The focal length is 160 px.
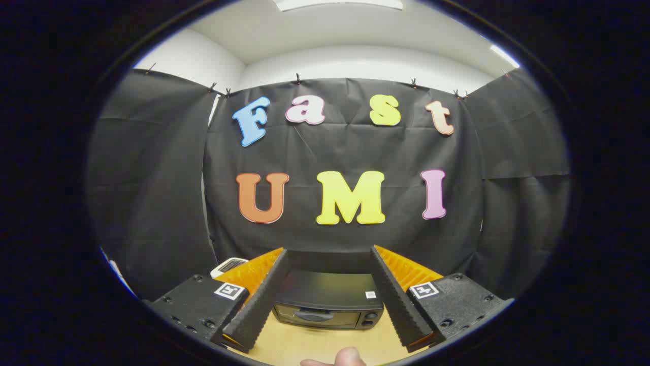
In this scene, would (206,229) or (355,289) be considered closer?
(355,289)

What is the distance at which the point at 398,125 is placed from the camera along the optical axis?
30.41 inches

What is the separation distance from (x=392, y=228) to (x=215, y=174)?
100.4cm

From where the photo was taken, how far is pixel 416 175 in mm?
759

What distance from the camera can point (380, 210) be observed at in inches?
30.48

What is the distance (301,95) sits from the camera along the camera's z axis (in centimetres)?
81.3

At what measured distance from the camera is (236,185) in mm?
785

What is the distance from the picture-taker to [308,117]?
31.38 inches

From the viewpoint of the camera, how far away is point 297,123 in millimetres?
812

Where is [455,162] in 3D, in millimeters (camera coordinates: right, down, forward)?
(696, -146, 698)

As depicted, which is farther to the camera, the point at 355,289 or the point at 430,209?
the point at 430,209

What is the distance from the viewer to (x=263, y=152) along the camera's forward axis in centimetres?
80.2

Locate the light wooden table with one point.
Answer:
[315,343]

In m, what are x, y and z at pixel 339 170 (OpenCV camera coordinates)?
(0.047, -0.088, 0.795)

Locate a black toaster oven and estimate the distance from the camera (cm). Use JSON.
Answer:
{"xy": [327, 300], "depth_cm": 37.0}

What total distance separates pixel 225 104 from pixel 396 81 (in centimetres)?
111.4

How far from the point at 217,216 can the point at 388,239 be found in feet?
3.06

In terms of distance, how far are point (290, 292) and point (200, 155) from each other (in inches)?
34.92
